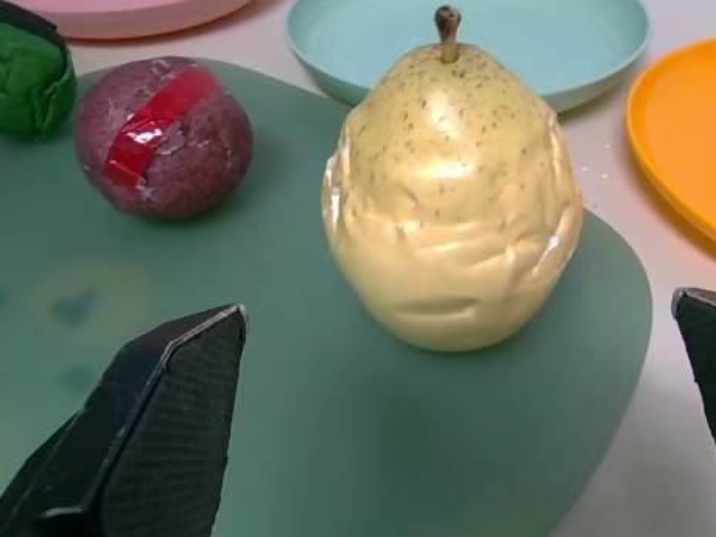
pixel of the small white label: not in frame
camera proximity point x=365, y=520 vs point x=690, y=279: point x=365, y=520
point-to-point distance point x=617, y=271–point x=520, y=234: 8.1 cm
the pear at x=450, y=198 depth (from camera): 13.9 cm
